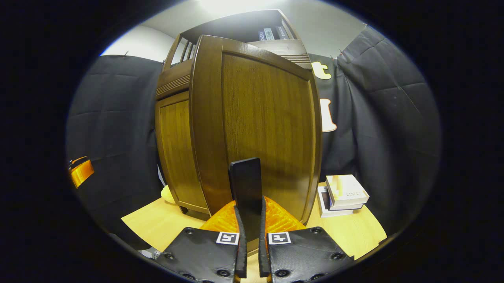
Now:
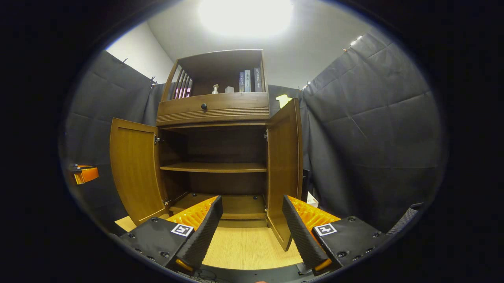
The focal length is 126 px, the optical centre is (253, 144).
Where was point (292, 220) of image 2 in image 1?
on the gripper
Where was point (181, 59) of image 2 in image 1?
[184, 32]
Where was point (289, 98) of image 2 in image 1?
[322, 65]
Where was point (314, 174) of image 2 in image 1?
[359, 154]
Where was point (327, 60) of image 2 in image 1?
[353, 27]
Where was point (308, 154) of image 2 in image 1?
[351, 130]
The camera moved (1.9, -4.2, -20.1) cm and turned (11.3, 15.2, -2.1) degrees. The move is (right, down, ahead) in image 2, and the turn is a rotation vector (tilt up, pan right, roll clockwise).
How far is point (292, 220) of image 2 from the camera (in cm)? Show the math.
In image 1: it moves with the camera, so can't triangulate
Depth ≈ 9.5 cm
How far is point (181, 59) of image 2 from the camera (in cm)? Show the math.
In image 1: (184, 32)
Lens distortion: too large to triangulate
Depth ≈ 58.1 cm
